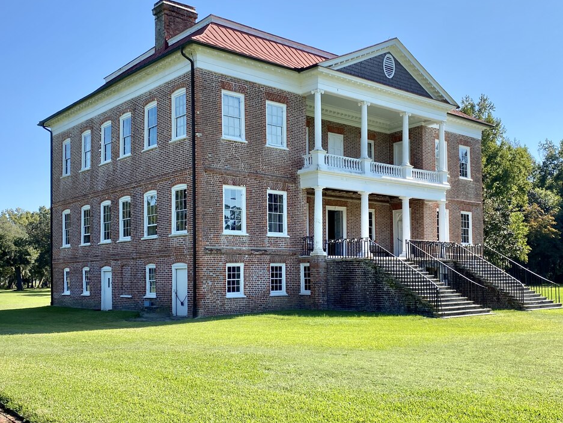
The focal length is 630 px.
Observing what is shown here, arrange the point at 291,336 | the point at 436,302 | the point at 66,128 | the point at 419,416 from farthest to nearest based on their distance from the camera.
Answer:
1. the point at 66,128
2. the point at 436,302
3. the point at 291,336
4. the point at 419,416

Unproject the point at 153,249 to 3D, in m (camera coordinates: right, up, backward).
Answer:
(-4.79, -1.41, -23.51)

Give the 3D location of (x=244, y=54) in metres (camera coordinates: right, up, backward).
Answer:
(-1.29, 5.52, -22.00)

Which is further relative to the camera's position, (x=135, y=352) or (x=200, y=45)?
(x=200, y=45)

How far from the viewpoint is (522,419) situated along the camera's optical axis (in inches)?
254

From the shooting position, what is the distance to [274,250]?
23002 millimetres

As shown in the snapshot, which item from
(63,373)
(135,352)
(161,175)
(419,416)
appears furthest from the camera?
(161,175)

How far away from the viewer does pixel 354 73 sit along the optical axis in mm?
24172

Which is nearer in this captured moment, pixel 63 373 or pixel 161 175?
pixel 63 373

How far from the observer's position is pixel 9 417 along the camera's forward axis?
725 cm

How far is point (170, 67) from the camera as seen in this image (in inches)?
894

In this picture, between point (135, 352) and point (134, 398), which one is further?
point (135, 352)

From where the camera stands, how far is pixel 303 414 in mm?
6733

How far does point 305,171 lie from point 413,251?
19.7ft

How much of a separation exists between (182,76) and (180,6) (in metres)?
6.70

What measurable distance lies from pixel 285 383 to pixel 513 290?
54.2 feet

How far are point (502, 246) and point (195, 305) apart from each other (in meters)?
29.2

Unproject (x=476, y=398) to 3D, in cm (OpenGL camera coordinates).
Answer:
(228, -218, -732)

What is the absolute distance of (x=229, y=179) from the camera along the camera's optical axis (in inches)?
865

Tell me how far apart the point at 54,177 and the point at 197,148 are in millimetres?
13566

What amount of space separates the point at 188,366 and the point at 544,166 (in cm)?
6781

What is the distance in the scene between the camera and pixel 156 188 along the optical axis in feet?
77.5

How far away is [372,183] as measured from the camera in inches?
969
